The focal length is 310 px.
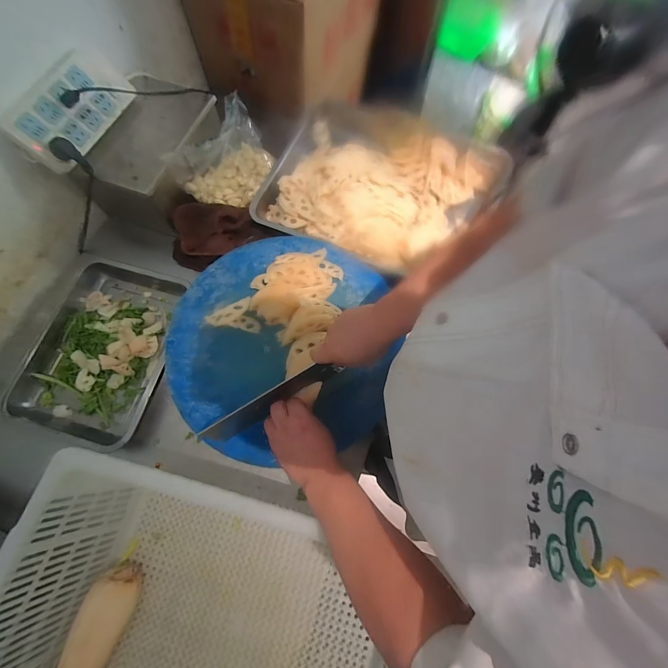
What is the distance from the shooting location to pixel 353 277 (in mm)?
595

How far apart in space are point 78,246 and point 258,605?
31.46 inches

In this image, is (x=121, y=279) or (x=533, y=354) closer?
(x=533, y=354)

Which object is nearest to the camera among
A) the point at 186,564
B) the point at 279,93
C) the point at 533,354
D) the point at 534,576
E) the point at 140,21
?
the point at 534,576

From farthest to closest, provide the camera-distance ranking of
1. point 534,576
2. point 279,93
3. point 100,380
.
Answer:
point 279,93 → point 100,380 → point 534,576

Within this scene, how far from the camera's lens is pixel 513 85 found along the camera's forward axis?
0.950 meters

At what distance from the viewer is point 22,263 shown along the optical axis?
619 millimetres

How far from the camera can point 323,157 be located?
0.864 m

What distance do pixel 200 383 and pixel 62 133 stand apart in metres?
0.509

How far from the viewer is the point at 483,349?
24.7 cm

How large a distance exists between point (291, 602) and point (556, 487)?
0.523 meters

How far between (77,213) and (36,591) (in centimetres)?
68.3

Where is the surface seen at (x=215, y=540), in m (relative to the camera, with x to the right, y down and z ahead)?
(-0.204, 0.354, 0.531)

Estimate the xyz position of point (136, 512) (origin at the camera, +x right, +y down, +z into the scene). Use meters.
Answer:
(-0.343, 0.310, 0.536)

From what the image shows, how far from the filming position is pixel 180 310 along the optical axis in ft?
1.869

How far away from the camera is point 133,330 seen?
24.51 inches

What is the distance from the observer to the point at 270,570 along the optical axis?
0.510 metres

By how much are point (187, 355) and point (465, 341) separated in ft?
1.529

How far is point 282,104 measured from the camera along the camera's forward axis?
90.9 centimetres

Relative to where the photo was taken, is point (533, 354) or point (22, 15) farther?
point (22, 15)

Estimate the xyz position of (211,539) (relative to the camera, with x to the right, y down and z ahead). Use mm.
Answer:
(-211, 353, 531)

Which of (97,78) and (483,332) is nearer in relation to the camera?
(483,332)

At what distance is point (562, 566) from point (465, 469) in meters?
0.076
